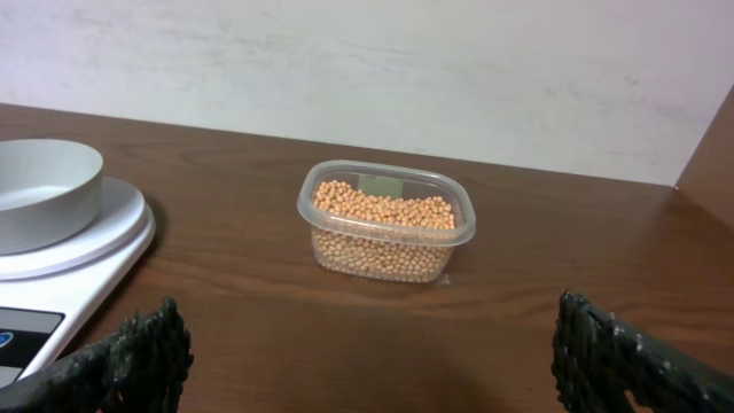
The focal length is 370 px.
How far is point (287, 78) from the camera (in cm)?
56.0
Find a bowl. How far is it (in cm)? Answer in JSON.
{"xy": [49, 166], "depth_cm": 32.7}
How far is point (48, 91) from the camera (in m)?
0.569
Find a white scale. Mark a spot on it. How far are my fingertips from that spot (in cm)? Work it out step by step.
Where the fingertips would meet: pixel (362, 341), depth ~ 9.5 cm
White scale: pixel (60, 279), depth ~ 27.7 cm
Forward = object depth - fingertip depth = 27.7 - 9.5 = 18.2 cm
Right of the fingertips ~ -22.8 cm
Down from the fingertips ~ 2.1 cm
Distance = sqrt(forward**2 + right**2 + down**2) = sqrt(18.2**2 + (-22.8)**2 + 2.1**2) = 29.2 cm
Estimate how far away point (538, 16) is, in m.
0.518
